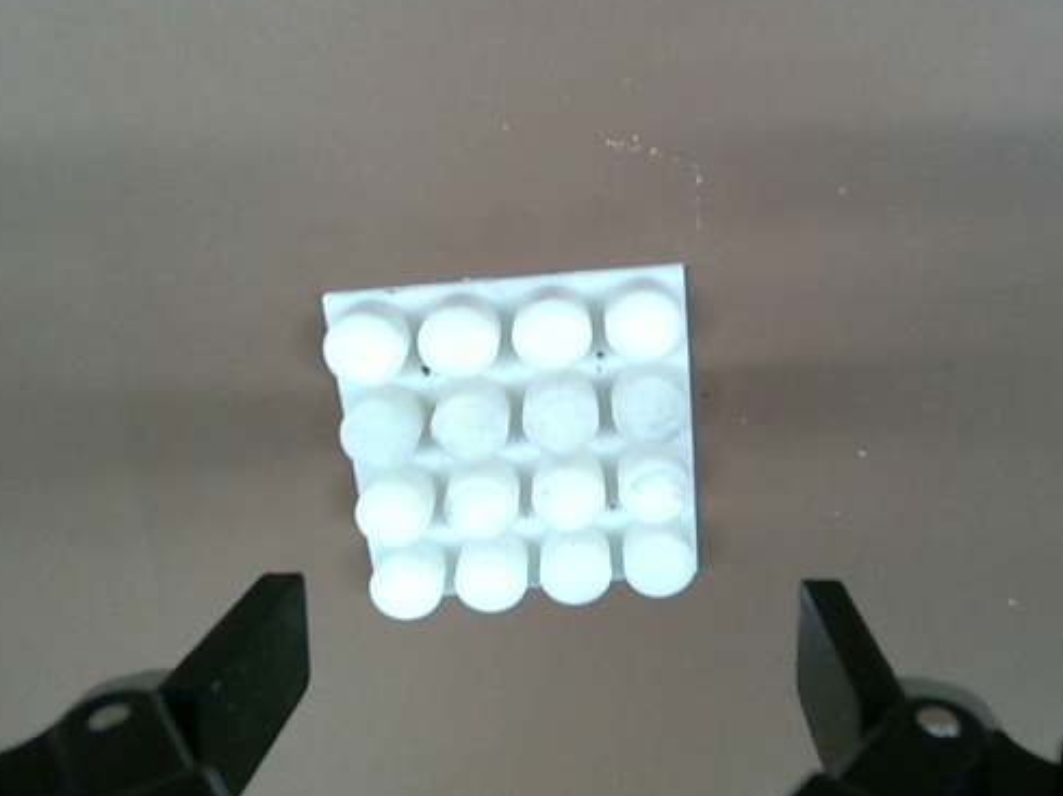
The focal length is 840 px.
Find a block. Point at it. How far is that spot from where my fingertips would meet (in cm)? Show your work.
Where the fingertips would meet: at (559, 595), depth ≈ 16.4 cm
Block: at (515, 411), depth ≈ 31.2 cm
Ahead = object depth - fingertip depth = 31.2 - 16.4 = 14.8 cm
Right of the fingertips ≈ -2.6 cm
Down from the fingertips ≈ -1.5 cm
Total distance = √(ahead² + right² + down²) = √(14.8² + (-2.6)² + (-1.5)²) = 15.1 cm
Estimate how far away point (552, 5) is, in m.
0.271
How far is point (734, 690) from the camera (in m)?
0.358
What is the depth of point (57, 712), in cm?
34.4
